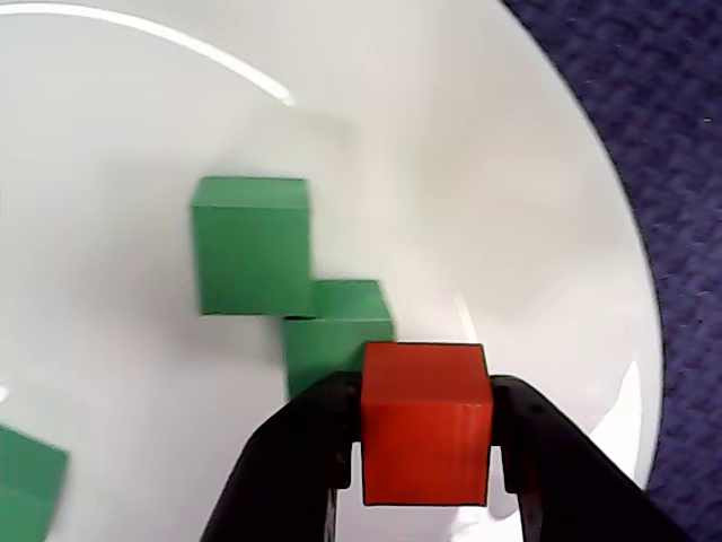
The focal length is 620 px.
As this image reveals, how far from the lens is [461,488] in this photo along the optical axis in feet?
0.362

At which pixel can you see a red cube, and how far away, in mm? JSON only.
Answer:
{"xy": [426, 422], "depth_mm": 106}

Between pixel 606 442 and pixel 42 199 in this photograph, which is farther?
pixel 606 442

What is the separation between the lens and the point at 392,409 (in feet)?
0.345

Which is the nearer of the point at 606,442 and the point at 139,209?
the point at 139,209

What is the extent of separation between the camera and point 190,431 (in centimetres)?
14.4

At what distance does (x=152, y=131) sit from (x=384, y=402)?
6.9 cm

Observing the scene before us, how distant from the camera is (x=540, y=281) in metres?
0.143

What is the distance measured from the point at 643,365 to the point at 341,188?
9.2 centimetres

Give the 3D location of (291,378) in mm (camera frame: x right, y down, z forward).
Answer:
(-24, 23, 124)

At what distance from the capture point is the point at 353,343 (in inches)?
4.87

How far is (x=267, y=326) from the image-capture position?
13.4 cm

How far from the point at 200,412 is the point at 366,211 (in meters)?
0.064

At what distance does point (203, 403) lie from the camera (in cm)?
14.0

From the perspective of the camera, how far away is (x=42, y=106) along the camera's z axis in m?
0.103

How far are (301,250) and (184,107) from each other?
37mm

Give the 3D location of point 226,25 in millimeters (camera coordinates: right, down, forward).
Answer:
(-35, -47, 107)
